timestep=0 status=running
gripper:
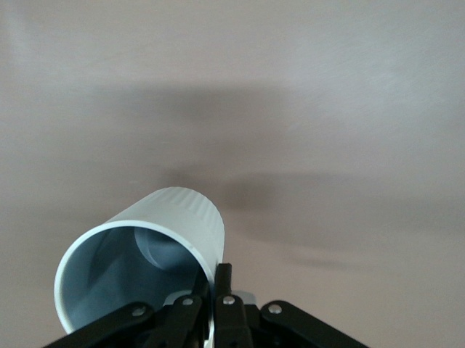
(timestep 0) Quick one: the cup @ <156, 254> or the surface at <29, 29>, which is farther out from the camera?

the surface at <29, 29>

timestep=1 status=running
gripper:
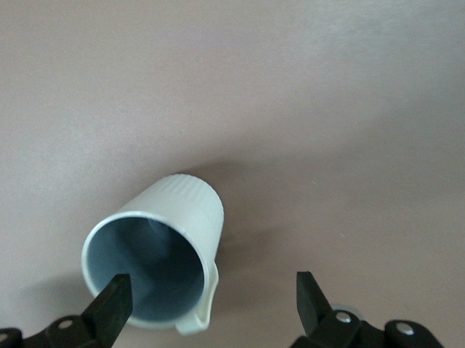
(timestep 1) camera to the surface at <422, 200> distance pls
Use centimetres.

24.8 centimeters

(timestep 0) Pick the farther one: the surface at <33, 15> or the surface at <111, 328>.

the surface at <33, 15>

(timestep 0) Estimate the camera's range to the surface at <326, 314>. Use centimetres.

33.0 centimeters

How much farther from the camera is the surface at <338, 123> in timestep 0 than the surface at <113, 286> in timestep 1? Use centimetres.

13.5 centimeters

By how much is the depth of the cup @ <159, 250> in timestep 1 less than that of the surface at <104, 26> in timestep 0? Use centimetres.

4.6 centimeters

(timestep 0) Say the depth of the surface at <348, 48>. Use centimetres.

24.7 centimeters

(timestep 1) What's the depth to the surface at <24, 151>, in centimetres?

27.1 centimeters

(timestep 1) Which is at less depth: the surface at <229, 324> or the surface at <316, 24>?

the surface at <316, 24>

